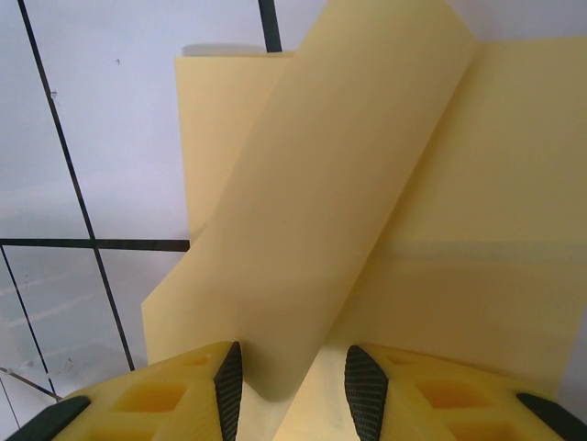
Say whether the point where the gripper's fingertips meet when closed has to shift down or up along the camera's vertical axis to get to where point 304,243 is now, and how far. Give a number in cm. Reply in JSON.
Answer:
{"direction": "up", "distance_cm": 3.0}

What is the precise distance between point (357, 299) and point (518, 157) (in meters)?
0.04

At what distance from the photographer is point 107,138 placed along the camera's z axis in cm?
11.9

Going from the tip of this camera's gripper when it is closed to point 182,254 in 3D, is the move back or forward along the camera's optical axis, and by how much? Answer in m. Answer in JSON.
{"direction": "forward", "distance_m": 0.023}

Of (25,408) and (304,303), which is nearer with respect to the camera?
(304,303)

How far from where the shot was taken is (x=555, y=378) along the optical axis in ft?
0.22

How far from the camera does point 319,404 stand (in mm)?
102

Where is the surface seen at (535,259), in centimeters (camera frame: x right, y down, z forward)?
(4.3, 0.6, 6.3)

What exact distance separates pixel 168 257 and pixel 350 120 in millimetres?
78

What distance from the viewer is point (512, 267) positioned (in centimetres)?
6.6

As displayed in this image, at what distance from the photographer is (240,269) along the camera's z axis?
0.328 feet

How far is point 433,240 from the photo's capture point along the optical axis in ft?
0.24

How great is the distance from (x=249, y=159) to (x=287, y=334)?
0.05 m

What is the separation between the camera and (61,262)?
6.45 inches

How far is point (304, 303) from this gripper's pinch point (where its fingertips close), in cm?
1.4

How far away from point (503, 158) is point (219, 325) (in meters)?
0.09

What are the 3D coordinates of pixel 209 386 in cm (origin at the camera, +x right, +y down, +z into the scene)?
(-1.6, 3.0, 6.7)

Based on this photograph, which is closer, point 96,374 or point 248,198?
point 248,198

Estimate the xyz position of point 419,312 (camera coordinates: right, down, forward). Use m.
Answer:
(0.027, 0.019, 0.078)

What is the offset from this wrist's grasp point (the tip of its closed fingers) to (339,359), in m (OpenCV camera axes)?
(0.010, 0.000, 0.000)

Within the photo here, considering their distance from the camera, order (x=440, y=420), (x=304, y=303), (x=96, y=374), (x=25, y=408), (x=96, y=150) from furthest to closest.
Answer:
1. (x=25, y=408)
2. (x=96, y=374)
3. (x=96, y=150)
4. (x=304, y=303)
5. (x=440, y=420)

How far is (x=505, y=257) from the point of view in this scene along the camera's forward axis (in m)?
0.07

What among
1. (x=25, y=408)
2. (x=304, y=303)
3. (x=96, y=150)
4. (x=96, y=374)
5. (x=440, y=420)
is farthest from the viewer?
(x=25, y=408)

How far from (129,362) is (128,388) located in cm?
10.2

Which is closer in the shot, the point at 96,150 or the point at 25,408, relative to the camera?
the point at 96,150

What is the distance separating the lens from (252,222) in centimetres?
9.3

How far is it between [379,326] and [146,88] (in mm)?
90
